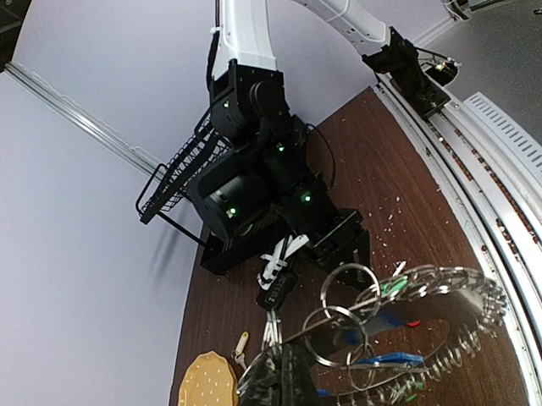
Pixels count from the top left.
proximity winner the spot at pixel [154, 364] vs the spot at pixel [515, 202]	the spot at pixel [515, 202]
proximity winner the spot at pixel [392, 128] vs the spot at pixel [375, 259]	the spot at pixel [375, 259]
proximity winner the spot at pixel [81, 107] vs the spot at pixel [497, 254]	the spot at pixel [497, 254]
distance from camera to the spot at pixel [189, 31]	61.5cm
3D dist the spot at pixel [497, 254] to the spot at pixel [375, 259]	17.6cm
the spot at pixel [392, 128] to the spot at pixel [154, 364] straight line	77.0cm
